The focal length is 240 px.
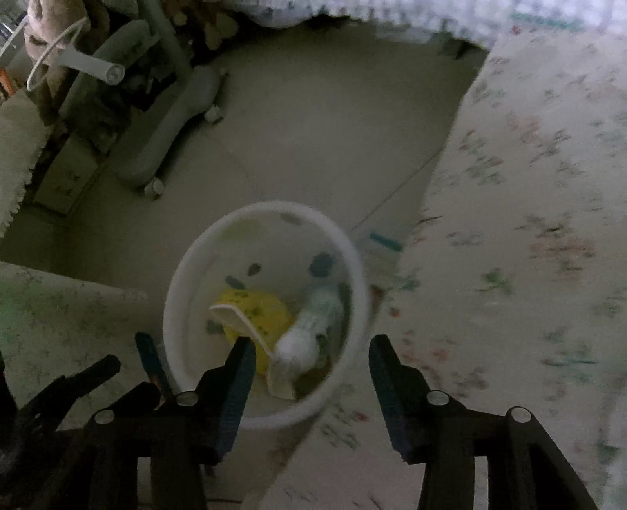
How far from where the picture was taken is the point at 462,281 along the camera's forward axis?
12.9cm

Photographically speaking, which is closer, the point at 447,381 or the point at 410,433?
the point at 410,433

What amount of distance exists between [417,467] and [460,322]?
0.081 m

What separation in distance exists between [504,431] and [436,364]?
0.070 meters

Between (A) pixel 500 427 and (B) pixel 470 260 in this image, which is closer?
(A) pixel 500 427

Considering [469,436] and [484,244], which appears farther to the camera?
[484,244]

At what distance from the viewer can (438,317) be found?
0.417ft

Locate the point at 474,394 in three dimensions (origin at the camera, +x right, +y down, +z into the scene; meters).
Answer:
(0.082, 0.069, 0.101)

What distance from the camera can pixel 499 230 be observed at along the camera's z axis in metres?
0.131

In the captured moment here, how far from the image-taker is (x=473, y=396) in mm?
100

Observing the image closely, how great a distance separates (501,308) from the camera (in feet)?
0.372

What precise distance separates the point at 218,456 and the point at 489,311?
14.0 centimetres

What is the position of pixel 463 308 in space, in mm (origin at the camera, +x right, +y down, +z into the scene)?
(82, 27, 123)

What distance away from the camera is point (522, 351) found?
3.90 inches

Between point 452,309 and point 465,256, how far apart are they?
0.111ft

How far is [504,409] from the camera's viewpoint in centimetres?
9.0

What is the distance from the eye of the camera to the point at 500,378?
0.098 metres
